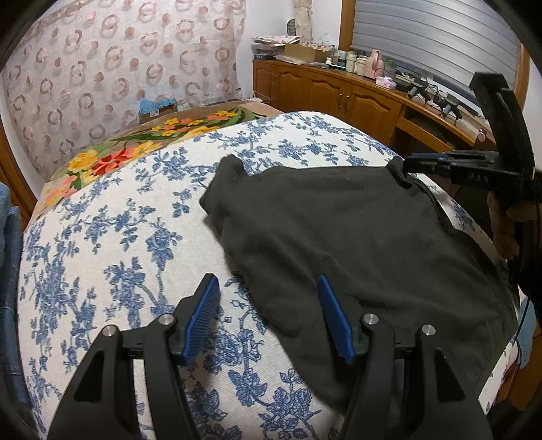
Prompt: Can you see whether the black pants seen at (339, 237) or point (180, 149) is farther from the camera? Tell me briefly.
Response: That's point (180, 149).

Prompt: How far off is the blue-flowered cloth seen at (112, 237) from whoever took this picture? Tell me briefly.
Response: The blue-flowered cloth seen at (112, 237) sits about 14.5 cm away.

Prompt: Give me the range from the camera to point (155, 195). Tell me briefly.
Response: Approximately 17.9 cm.

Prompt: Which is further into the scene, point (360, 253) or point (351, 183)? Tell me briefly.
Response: Point (351, 183).

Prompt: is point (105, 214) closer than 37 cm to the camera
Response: yes

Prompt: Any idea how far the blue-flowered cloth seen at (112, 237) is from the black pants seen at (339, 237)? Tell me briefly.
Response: Roughly 18.7 cm.

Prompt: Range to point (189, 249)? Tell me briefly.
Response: 14.3 cm, roughly.

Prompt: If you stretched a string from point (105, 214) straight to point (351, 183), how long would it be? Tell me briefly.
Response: That's roughly 24.4 cm.

